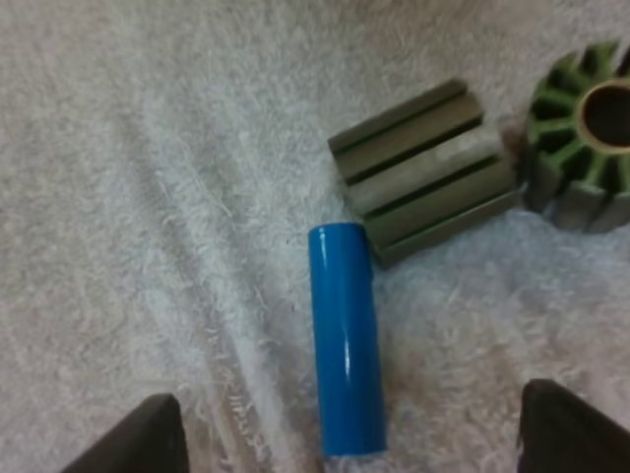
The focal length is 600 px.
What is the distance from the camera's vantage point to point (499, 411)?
16.8 centimetres

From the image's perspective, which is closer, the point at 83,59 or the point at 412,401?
the point at 412,401

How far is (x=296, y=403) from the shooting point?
181mm

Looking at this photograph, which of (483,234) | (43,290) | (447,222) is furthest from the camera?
(43,290)

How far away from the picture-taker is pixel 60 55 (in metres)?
0.229

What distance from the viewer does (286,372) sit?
0.184 m

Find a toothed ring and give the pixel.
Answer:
(586, 127)

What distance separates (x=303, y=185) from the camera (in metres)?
0.197

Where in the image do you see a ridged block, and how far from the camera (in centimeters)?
(429, 168), 15.3 centimeters

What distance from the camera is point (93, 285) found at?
0.205 meters

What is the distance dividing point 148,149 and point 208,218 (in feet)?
0.117

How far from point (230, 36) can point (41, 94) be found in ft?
0.249

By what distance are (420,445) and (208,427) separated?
64 mm

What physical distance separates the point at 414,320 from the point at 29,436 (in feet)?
0.430

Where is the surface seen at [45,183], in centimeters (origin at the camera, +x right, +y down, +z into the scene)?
(-10.1, -2.3, 21.8)

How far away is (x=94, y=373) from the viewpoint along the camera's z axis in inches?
7.77

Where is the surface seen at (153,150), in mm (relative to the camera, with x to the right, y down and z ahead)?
(-61, -34, 212)

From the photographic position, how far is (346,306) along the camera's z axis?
0.553ft

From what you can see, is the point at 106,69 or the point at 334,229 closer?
the point at 334,229
